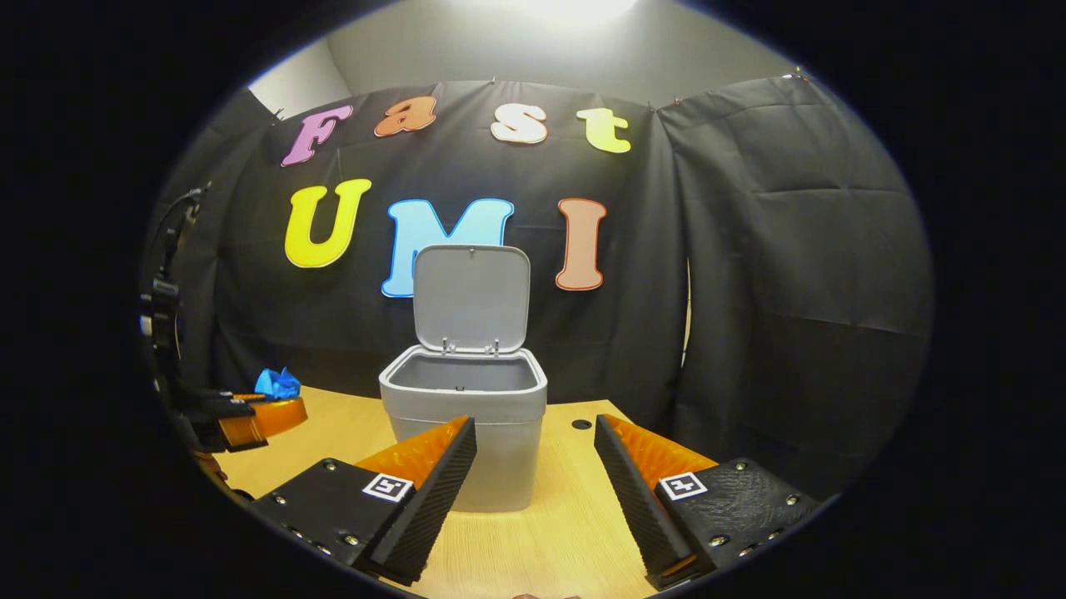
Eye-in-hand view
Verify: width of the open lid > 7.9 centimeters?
Yep.
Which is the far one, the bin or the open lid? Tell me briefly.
the open lid
